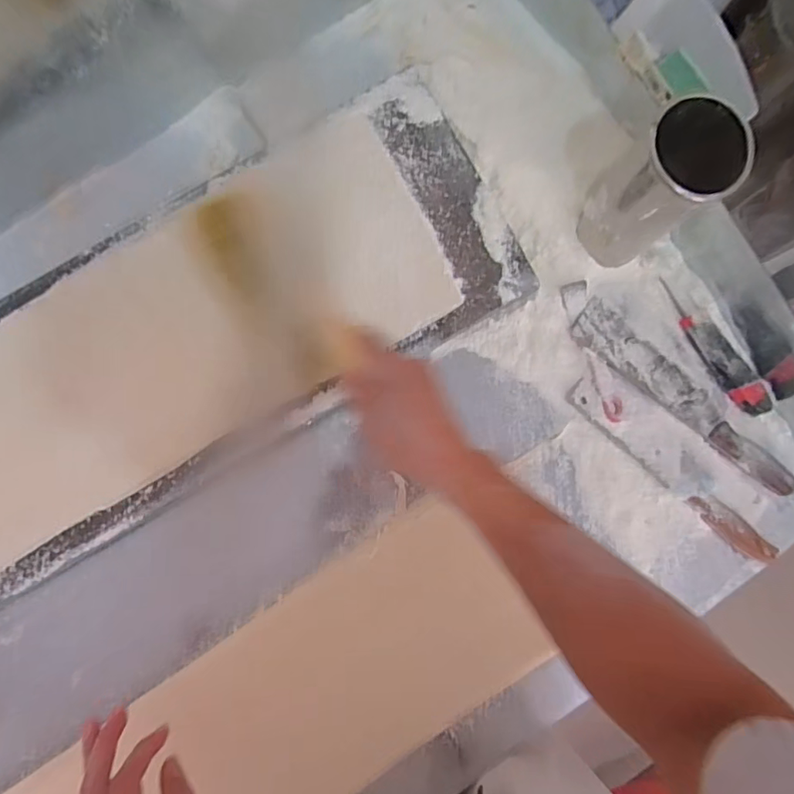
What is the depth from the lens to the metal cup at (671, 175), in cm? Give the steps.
Opposite edges: (591, 257), (737, 112)
Physical size across the view: about 20.7 cm
Apparent size = sqrt((737 - 591)^2 + (257 - 112)^2) = 206 px
Focal length: about 490 px
Depth = focal length * physical size / apparent size = 490 * 20.7 / 206 = 49.2 cm
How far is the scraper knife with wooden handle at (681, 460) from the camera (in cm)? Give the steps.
Opposite edges: (580, 377), (779, 552)
Physical size across the view: about 30.2 cm
Apparent size = sqrt((779 - 580)^2 + (552 - 377)^2) = 265 px
Depth = focal length * physical size / apparent size = 490 * 30.2 / 265 = 55.8 cm
